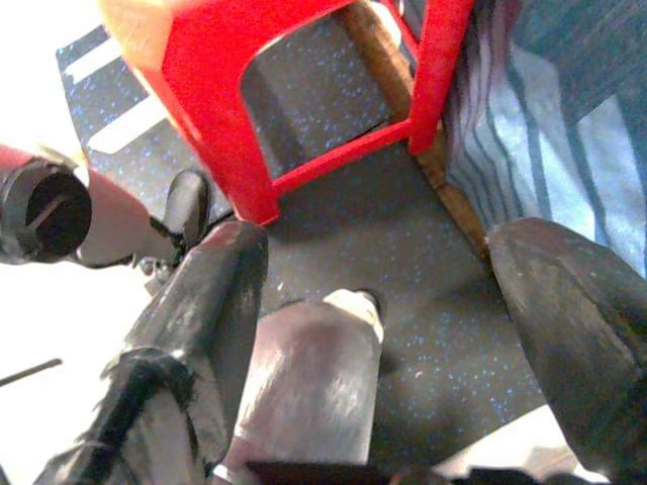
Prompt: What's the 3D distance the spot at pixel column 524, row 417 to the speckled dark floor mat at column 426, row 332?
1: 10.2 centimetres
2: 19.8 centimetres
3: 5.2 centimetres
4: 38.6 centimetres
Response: 2

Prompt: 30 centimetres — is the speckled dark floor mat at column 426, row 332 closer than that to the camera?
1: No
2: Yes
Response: 1

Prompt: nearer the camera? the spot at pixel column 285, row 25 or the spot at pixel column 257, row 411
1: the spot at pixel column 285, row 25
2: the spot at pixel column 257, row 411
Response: 2

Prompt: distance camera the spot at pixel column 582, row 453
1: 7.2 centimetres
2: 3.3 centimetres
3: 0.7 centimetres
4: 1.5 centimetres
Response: 1

